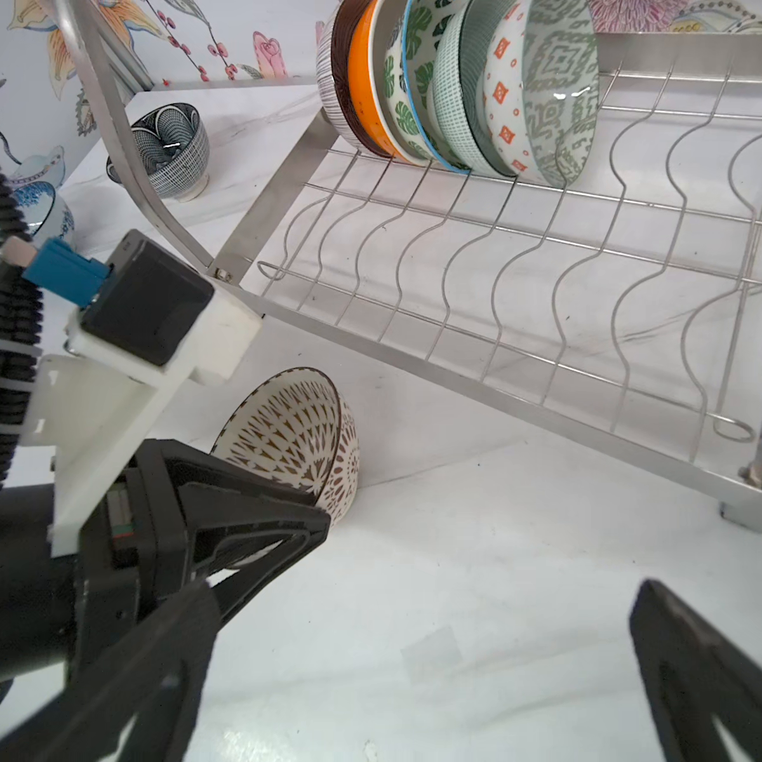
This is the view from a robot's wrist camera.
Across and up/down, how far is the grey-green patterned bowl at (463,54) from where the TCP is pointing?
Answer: 3.1 cm to the right, 12.7 cm up
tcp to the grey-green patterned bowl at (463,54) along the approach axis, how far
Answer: about 25.1 cm
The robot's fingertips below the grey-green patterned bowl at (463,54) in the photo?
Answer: yes
